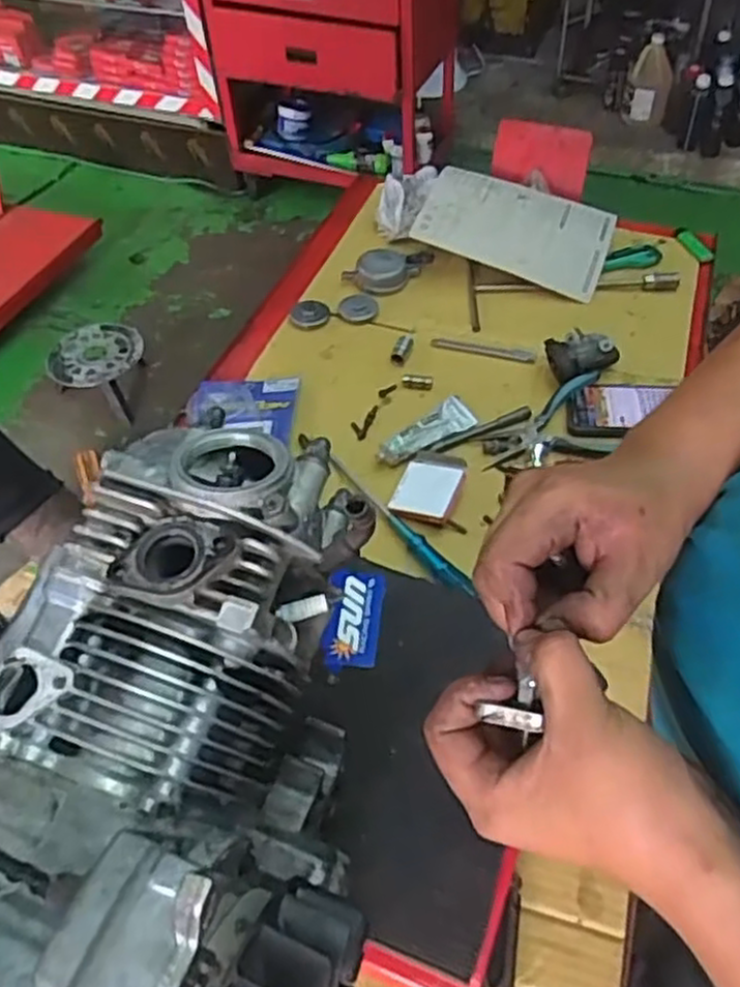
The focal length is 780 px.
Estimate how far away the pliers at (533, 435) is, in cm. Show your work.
Edge pixels: (486, 469), (599, 375)
True size across the line of sight ≈ 17.2 cm
Apparent size = √((599 - 486)² + (469 - 375)²) = 147 px
Depth = focal length × true size / apparent size = 780 × 17.2 / 147 = 91.3 cm
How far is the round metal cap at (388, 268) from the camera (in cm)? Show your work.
Edge pixels: (344, 271), (430, 263)
True size across the line of sight ≈ 12.2 cm
Apparent size = √((430 - 344)² + (271 - 263)²) = 86 px
Depth = focal length × true size / apparent size = 780 × 12.2 / 86 = 110.7 cm
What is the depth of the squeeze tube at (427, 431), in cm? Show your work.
Edge pixels: (377, 459), (471, 411)
True size across the line of sight ≈ 12.2 cm
Apparent size = √((471 - 377)² + (459 - 411)²) = 106 px
Depth = focal length × true size / apparent size = 780 × 12.2 / 106 = 89.8 cm
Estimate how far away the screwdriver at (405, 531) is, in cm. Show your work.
Edge pixels: (331, 465), (473, 595)
True size across the line of sight ≈ 20.2 cm
Apparent size = √((473 - 331)² + (595 - 465)²) = 193 px
Depth = focal length × true size / apparent size = 780 × 20.2 / 193 = 81.6 cm
